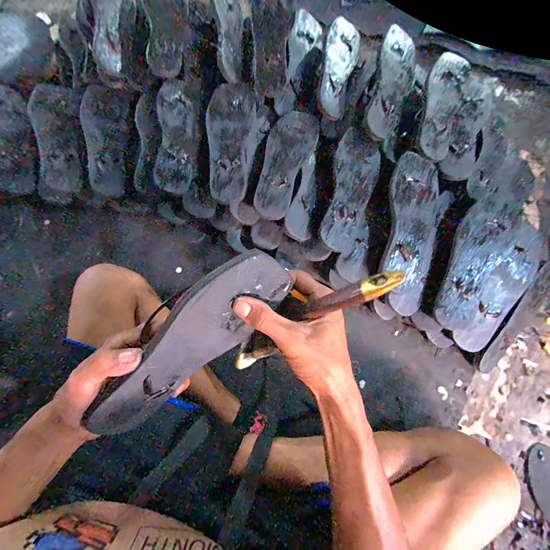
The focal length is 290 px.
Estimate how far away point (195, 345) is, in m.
0.258
